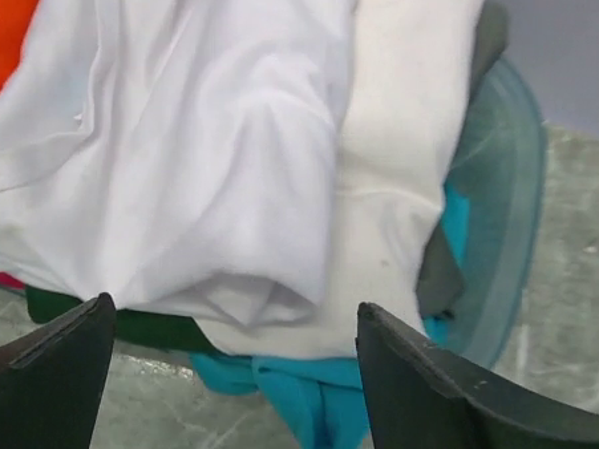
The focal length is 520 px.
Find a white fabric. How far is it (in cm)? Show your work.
Pixel: (148, 164)
Edges: (2, 91), (337, 131)
Size in pixels = sqrt((337 - 2)^2 + (131 - 91)^2) = 337 px
True size ≈ 15.2 cm
Depth = focal length * true size / size in pixels = 520 * 15.2 / 337 = 23.5 cm
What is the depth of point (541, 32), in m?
0.346
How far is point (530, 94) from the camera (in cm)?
32.0
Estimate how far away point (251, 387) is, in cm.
25.1
